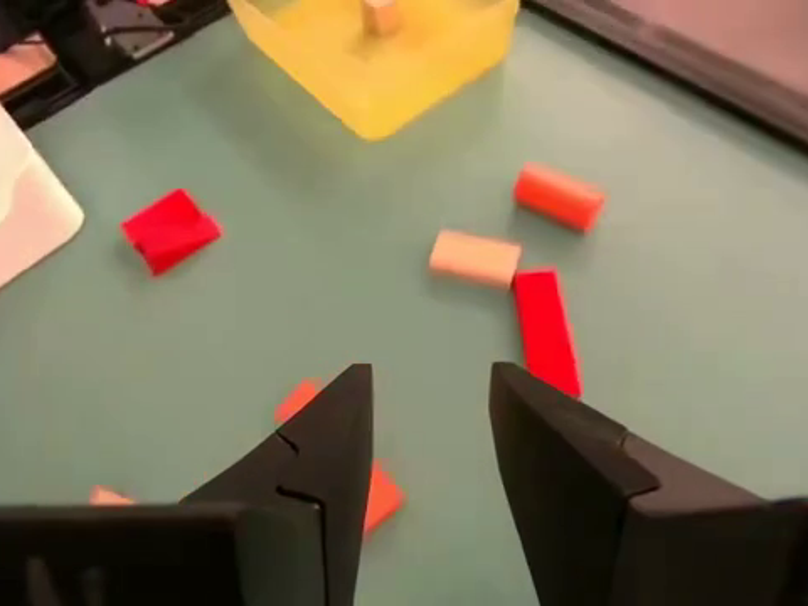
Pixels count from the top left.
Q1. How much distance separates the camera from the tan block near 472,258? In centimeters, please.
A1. 39.5 cm

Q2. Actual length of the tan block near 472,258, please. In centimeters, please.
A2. 6.2 cm

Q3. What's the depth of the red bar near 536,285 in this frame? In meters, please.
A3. 0.376 m

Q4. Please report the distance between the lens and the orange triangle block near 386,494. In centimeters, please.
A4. 32.4 cm

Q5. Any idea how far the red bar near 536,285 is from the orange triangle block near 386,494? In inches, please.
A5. 6.7 in

